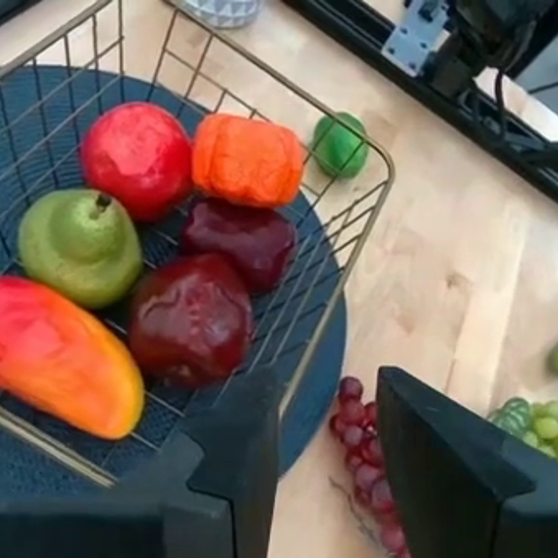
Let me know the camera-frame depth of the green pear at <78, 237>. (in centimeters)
30.2
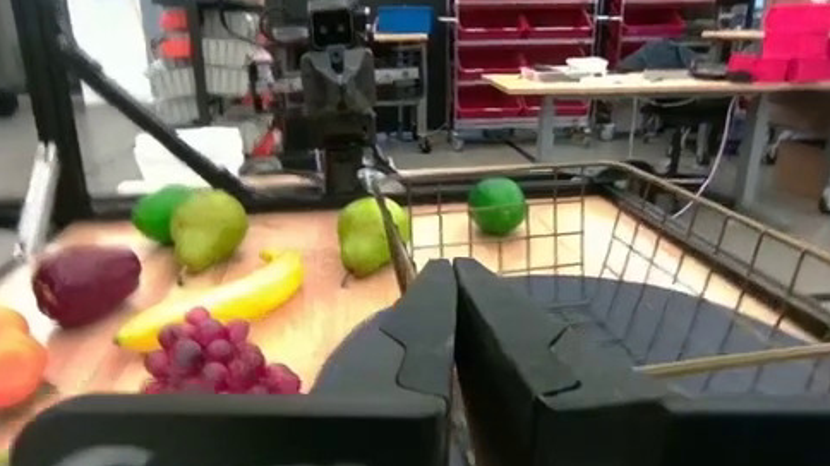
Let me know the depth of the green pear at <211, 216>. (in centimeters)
58.0
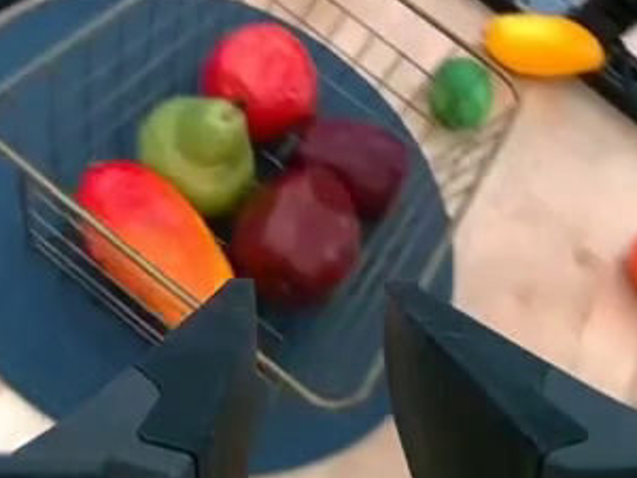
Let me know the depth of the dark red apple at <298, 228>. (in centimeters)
40.4
